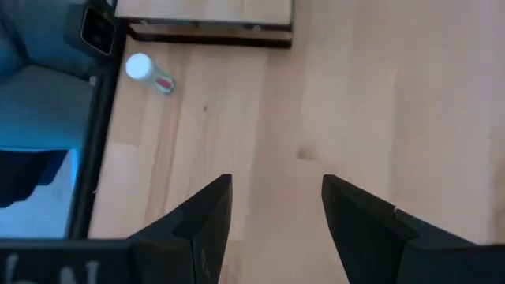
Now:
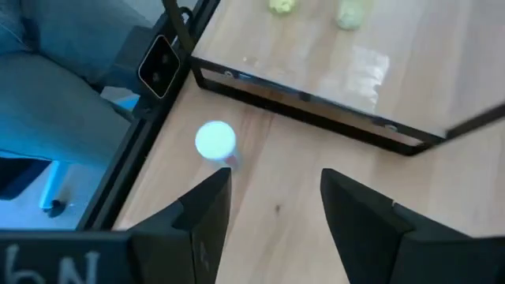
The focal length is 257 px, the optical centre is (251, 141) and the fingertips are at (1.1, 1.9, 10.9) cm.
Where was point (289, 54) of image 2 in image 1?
out of view
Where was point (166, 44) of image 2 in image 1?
[98, 14]
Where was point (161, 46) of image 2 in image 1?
[93, 15]
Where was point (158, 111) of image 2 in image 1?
[110, 66]
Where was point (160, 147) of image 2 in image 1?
[118, 98]
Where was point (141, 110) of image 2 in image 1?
[97, 68]
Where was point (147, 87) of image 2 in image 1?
[93, 48]
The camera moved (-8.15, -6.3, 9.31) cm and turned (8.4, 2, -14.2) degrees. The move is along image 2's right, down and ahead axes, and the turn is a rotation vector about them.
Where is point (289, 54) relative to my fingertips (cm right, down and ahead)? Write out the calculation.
Same point in image 1: out of view, so can't triangulate
Depth ≈ 20.2 cm
Right of the camera = (x - centre x) · depth / focal length = (289 - 251) · 20.2 / 257 = 3.0 cm
Down from the camera = (y - centre y) · depth / focal length = (54 - 141) · 20.2 / 257 = -6.8 cm
From the fingertips = (right, down, depth) - fingertips = (3.0, -6.8, 20.2) - (1.1, 1.9, 10.9) = (1.9, -8.7, 9.3) cm
Between the fingers? no
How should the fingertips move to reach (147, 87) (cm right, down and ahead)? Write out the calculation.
Same point in image 1: (93, 48)
Lens distortion: small
Without the rotation = (93, 48) rotated by (-8.4, -2, 14.2) degrees = (111, 52)
Parallax in x = 111 - 147 = -36 px
Pixels from centre = 111 - 251 = -140 px
Depth = (focal length · move right - pixels from centre · move ahead) / parallax = (257 · (-8.15) - (-140) · 9.31) / (-36) = (-2094.55 - (-1303.4)) / (-36) = -791.15 / (-36) = 22.0 cm
Right of the camera = (x - centre x) · depth / focal length = (147 - 251) · 22.0 / 257 = -8.9 cm
Down from the camera = (y - centre y) · depth / focal length = (87 - 141) · 22.0 / 257 = -4.6 cm
From the fingertips = (right, down, depth) - fingertips = (-8.9, -4.6, 22.0) - (1.1, 1.9, 10.9) = (-10.0, -6.5, 11.1) cm
Between the fingers? no
